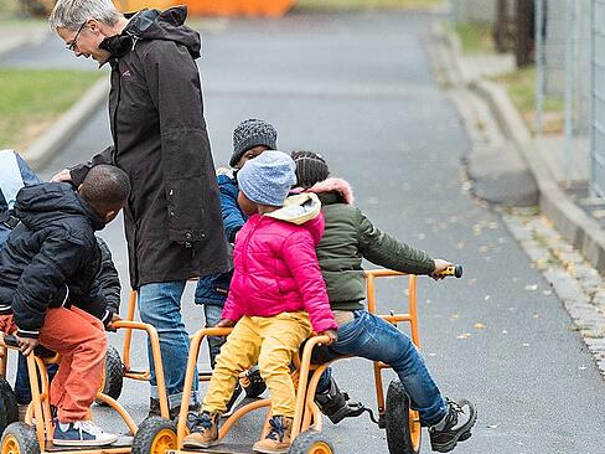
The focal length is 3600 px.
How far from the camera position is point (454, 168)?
1324 inches

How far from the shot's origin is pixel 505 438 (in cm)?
1426

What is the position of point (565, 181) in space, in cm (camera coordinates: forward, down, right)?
(2938, -37, 215)

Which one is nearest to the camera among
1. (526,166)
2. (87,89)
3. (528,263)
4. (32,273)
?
(32,273)

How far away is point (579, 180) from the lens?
29584 mm

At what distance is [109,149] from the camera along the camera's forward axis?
13.7m

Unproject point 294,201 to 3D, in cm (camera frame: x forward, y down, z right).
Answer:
(1250, -9, -3)

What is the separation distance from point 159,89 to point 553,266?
10.3 metres

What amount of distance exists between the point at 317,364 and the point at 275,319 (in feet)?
1.10

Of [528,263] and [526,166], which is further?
[526,166]

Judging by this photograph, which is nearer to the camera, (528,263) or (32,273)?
(32,273)

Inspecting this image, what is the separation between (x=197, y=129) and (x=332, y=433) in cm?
186

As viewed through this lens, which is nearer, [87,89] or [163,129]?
[163,129]

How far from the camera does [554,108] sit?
40.8 meters

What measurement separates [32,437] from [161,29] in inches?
68.9

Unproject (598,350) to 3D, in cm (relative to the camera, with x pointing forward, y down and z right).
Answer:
(1771, 61, 145)

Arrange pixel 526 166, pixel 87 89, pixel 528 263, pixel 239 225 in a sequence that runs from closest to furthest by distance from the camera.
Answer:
pixel 239 225
pixel 528 263
pixel 526 166
pixel 87 89

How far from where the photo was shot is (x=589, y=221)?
2522 cm

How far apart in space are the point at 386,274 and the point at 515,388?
226 centimetres

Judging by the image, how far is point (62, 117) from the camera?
3815cm

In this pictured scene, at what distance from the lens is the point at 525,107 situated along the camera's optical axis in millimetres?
40824

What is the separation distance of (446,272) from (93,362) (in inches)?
54.4

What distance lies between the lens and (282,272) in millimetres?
12406
